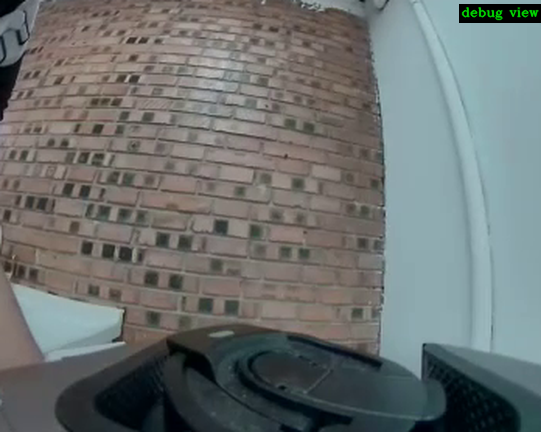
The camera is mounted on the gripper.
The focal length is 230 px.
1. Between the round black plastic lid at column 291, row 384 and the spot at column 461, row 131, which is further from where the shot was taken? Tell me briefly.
It's the spot at column 461, row 131.
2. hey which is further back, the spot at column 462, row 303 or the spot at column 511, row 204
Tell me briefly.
It's the spot at column 462, row 303.
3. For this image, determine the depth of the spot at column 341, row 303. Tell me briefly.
Roughly 711 mm.
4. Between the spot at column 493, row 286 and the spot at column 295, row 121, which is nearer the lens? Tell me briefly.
The spot at column 493, row 286 is nearer the lens.
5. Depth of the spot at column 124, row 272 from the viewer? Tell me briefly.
I'd estimate 657 mm.
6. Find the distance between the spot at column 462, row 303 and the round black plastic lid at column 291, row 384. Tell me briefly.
About 559 mm, straight-line.
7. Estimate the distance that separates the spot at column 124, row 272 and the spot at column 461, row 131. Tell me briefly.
That's roughly 1004 mm.
